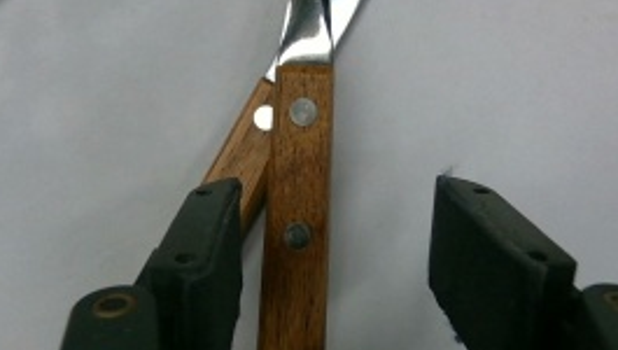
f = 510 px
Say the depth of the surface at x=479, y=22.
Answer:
134 mm
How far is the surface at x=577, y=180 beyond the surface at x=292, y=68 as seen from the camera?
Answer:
29 mm
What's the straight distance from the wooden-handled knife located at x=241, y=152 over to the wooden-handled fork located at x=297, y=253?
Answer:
34 mm
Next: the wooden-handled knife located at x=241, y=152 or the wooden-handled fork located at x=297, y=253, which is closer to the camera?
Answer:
the wooden-handled fork
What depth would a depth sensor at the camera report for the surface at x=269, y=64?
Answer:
133 mm
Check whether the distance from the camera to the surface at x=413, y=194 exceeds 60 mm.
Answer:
yes
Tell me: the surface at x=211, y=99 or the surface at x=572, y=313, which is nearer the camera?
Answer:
the surface at x=572, y=313
